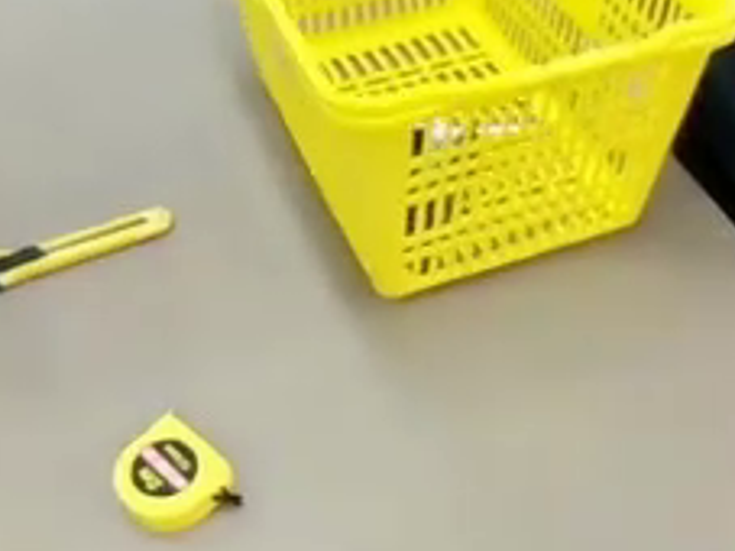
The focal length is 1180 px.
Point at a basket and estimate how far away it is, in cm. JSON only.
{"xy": [480, 34], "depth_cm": 93.6}
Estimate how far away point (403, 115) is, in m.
0.587
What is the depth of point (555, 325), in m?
0.730
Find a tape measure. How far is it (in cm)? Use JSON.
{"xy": [173, 478], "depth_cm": 63.6}
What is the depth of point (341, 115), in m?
0.591
